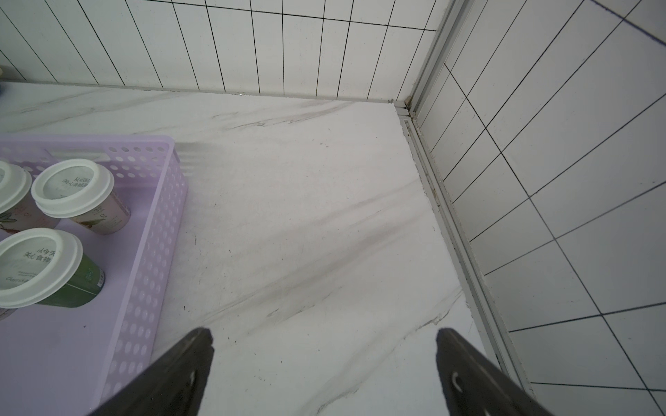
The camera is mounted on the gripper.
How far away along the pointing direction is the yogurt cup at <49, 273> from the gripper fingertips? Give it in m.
Approx. 0.103 metres
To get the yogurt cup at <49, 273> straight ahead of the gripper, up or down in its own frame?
Down
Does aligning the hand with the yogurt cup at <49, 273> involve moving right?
No
